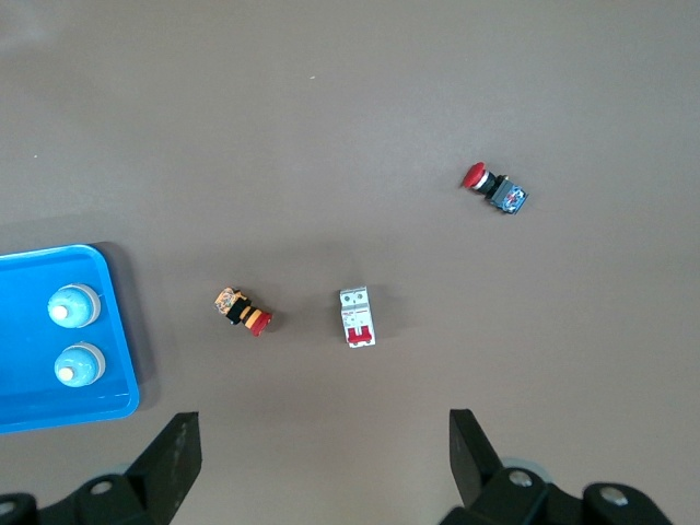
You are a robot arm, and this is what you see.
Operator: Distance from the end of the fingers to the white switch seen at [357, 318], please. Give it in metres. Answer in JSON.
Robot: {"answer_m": 0.387}
